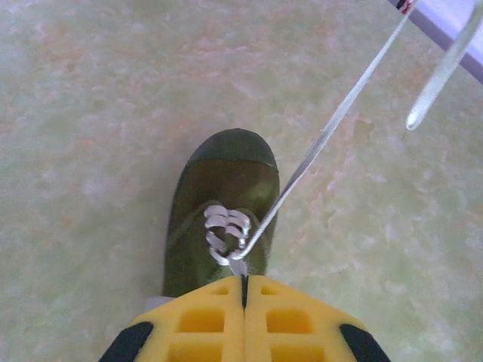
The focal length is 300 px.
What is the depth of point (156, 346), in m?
0.057
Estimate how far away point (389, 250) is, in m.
0.352
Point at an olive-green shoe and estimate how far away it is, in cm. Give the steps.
Location: (229, 185)
Opposite edges: (163, 295), (258, 135)
Size in pixels = √((258 − 163)² + (295 − 135)²) = 186 px
Real size ≈ 16.9 cm
Distance = focal length × real size / size in pixels = 300 × 16.9 / 186 = 27.3 cm
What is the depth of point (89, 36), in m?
0.397
